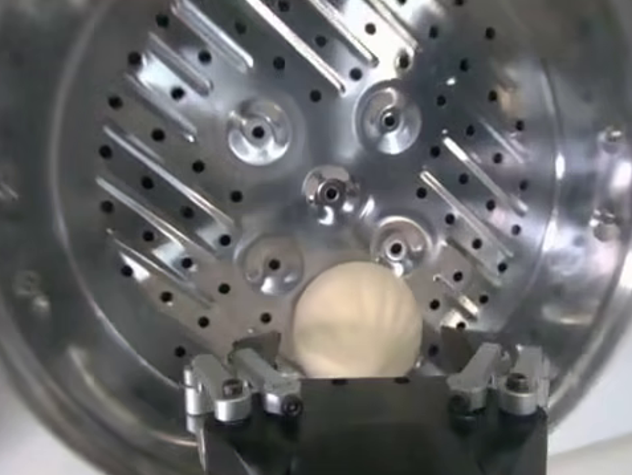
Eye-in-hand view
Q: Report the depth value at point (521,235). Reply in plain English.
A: The camera is 0.269 metres from point (521,235).
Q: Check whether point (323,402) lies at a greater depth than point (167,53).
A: no
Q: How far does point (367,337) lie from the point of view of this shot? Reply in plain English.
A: Close to 0.227 metres.
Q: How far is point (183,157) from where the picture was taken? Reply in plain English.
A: Close to 0.235 metres.
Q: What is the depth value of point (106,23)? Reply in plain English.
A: Roughly 0.213 metres from the viewpoint.
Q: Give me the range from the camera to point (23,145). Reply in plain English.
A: It's 0.193 metres away.
